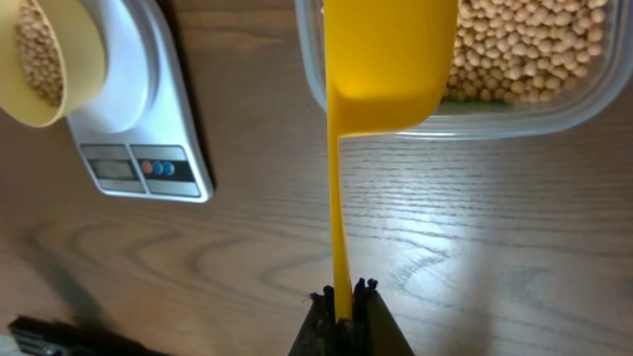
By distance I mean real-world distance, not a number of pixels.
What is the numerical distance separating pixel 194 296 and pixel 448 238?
0.312 metres

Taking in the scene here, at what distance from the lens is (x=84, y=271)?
56.7 centimetres

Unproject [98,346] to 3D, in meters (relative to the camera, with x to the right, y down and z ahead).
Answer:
(-0.321, 0.249, 0.610)

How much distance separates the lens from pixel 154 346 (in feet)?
1.864

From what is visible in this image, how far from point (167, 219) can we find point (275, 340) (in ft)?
0.585

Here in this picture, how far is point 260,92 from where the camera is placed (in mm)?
337

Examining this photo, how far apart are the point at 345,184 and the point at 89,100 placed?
23.9cm

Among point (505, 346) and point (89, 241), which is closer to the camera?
point (505, 346)

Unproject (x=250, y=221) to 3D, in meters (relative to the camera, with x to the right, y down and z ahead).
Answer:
(-0.064, 0.042, 0.399)

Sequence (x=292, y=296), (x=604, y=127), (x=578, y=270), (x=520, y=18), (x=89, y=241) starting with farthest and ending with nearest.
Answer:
(x=89, y=241)
(x=292, y=296)
(x=578, y=270)
(x=604, y=127)
(x=520, y=18)

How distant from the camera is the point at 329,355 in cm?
6.6

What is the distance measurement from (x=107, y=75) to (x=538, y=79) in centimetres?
32.6

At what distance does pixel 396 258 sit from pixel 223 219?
0.178 meters

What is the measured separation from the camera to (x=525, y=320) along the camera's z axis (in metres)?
0.314

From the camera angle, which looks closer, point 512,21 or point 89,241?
point 512,21

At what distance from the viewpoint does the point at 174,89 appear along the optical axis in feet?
1.144

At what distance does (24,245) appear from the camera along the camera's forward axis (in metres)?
0.610

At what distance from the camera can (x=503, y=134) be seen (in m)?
0.199

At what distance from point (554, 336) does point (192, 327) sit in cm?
40.2

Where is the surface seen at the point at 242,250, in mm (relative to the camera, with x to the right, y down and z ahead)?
(-75, 74, 420)

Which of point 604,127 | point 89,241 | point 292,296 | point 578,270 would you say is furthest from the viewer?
point 89,241

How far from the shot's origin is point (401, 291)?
35.5 centimetres

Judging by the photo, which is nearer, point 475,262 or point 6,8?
point 475,262
